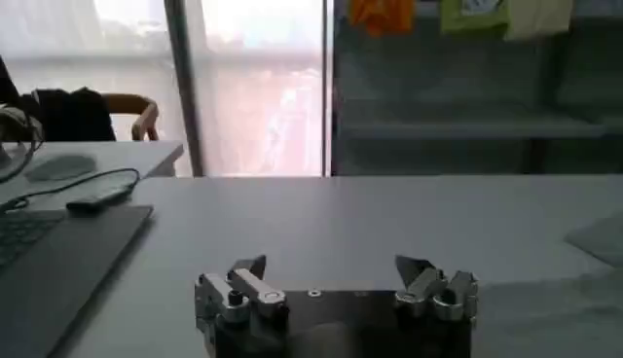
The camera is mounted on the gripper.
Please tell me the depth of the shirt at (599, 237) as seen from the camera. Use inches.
approximately 14.8 in
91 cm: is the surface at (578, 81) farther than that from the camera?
yes
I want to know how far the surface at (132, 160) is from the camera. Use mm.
approximately 615 mm
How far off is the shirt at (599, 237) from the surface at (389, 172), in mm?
approximately 1103 mm
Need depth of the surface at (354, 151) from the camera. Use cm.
approximately 142.9 cm
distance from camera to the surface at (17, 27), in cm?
approximately 149.2 cm
